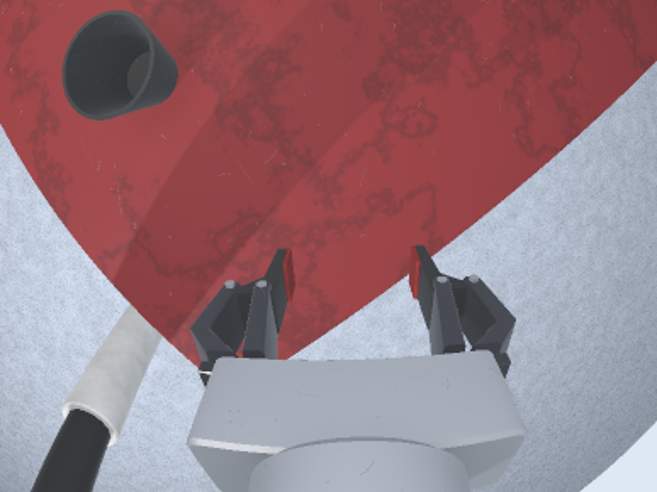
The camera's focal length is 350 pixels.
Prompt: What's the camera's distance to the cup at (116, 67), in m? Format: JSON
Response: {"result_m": 0.227}

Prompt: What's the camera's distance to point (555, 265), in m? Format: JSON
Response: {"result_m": 1.200}

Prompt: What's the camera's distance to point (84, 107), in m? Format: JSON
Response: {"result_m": 0.186}

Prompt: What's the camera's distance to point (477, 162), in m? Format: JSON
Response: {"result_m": 0.319}

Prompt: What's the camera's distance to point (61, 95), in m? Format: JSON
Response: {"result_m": 0.247}

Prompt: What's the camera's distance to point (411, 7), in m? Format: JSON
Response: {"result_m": 0.259}

